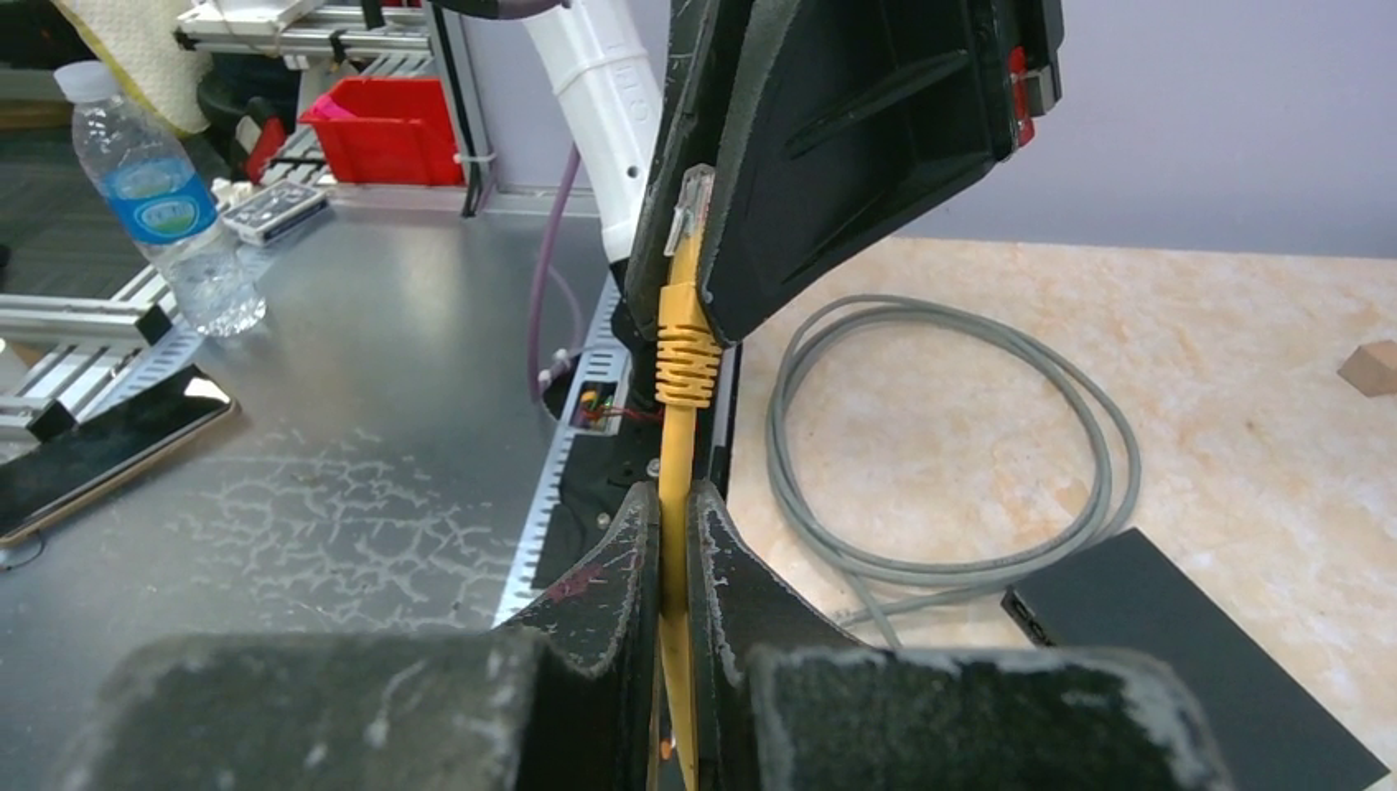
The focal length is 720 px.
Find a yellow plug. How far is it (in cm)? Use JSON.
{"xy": [691, 355], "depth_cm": 12.9}
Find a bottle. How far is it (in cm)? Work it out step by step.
Location: (132, 157)
Edges: (120, 221), (194, 172)
Apparent size = sqrt((194 - 120)**2 + (221 - 172)**2) = 89 px
Real size ~ 6.5 cm
Distance from the camera = focal length * real size / apparent size = 720 * 6.5 / 89 = 52.6 cm
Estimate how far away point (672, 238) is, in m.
0.134
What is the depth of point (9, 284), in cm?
205.0
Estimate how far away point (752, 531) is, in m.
0.482
